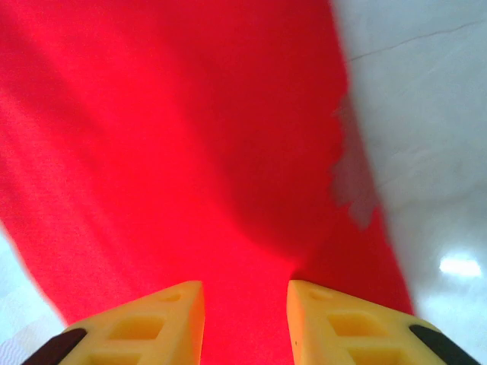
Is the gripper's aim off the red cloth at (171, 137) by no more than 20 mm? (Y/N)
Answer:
N
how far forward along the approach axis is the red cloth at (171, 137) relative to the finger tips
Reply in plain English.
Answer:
The forward distance from the fingertips along the gripper's axis to the red cloth at (171, 137) is 3.2 cm.
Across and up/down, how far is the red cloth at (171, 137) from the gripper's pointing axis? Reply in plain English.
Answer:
To center the red cloth at (171, 137) on the tool axis, the gripper moves 2.5 cm left and 4.1 cm up.
